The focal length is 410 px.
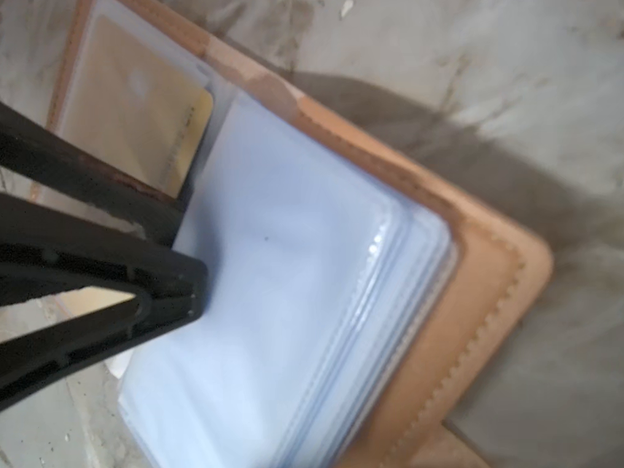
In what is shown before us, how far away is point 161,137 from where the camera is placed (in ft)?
0.387

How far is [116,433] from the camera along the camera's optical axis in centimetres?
14.4

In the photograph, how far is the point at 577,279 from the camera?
73mm

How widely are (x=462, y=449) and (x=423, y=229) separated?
0.141ft

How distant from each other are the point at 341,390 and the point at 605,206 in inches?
2.24

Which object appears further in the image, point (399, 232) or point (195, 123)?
point (195, 123)

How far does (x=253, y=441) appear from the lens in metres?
0.092

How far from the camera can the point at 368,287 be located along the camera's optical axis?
0.256 ft

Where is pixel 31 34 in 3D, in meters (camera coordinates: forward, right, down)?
(0.173, -0.112, -0.073)

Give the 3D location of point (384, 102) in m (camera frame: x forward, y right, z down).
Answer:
(0.094, 0.016, -0.026)

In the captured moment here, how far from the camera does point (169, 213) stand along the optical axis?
10.8 cm

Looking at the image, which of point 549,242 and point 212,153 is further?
point 212,153

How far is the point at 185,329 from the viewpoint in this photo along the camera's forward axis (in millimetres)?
106

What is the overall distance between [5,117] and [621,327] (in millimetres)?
126

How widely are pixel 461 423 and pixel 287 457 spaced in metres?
0.038

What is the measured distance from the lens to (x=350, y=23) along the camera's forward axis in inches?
3.87

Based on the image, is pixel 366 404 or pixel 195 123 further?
pixel 195 123

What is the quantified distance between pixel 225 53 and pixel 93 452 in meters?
0.141

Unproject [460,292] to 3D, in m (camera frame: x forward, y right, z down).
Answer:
(0.076, 0.028, 0.010)

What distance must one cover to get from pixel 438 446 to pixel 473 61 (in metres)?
0.072

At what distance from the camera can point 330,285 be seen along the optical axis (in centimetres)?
8.3
